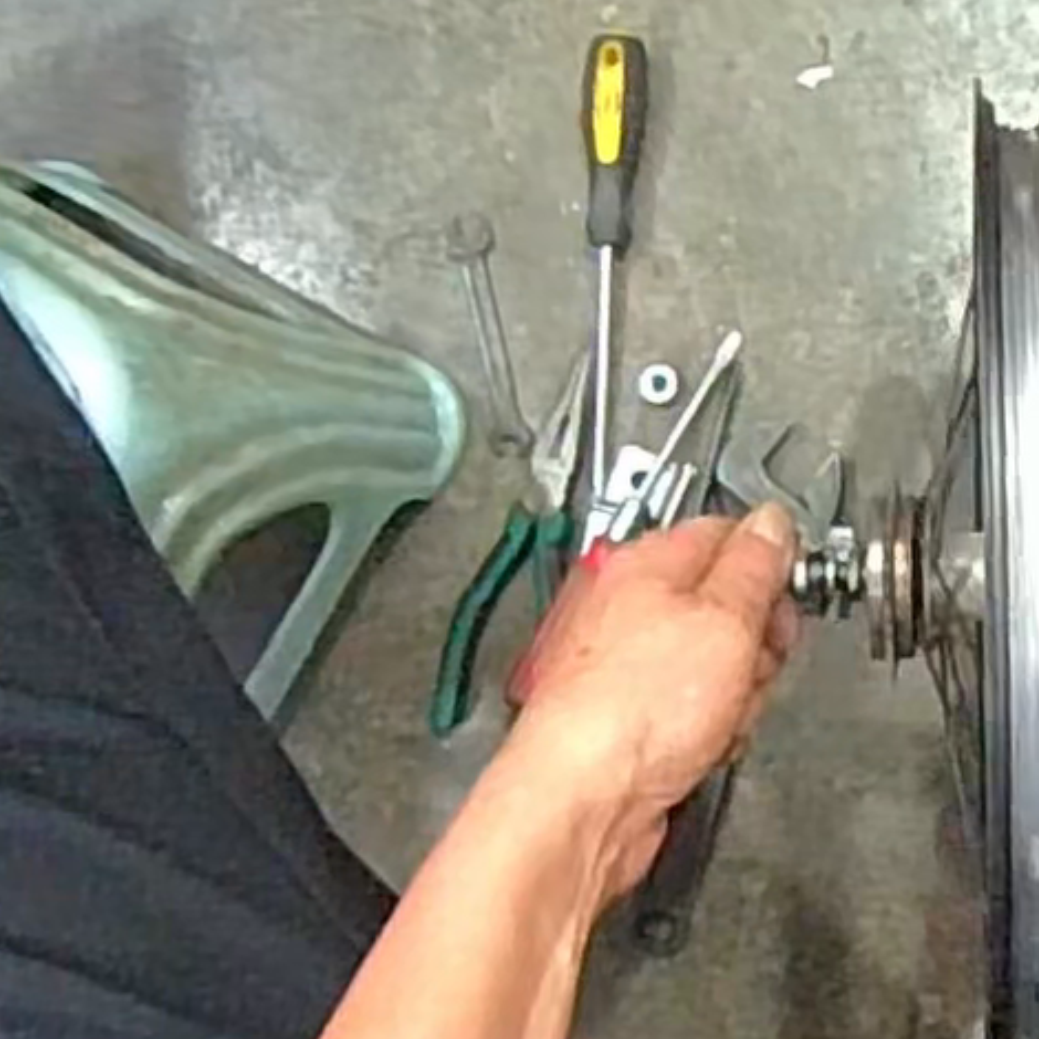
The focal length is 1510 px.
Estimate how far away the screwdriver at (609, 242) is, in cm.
72.1
